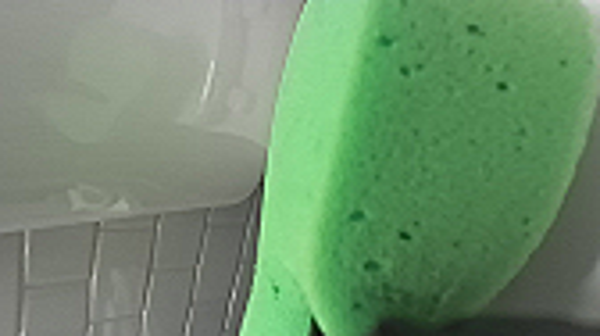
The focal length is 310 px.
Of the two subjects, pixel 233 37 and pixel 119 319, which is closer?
pixel 233 37

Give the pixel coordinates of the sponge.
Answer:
(430, 162)

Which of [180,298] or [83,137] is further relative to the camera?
[180,298]

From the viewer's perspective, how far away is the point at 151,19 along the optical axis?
23.7cm

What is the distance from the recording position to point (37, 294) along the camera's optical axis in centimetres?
43.1

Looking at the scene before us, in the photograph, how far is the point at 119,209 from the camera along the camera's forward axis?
285 mm

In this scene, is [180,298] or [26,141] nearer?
[26,141]

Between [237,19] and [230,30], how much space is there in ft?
0.04

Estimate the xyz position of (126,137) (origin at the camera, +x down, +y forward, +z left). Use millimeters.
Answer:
(-27, 254, 134)

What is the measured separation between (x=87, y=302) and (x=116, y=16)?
17.34 inches

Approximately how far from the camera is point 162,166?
11.07 inches

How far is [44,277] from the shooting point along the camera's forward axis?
0.43 m

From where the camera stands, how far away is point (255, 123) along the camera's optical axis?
0.996ft

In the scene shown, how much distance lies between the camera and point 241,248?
1.977 feet

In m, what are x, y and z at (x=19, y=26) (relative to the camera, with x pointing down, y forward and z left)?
(-0.092, 0.198, 0.174)

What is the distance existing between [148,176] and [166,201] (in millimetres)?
38

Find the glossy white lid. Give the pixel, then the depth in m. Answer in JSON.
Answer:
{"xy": [133, 116], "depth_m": 0.251}

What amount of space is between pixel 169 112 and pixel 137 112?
2.5 centimetres

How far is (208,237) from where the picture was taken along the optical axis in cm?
55.4
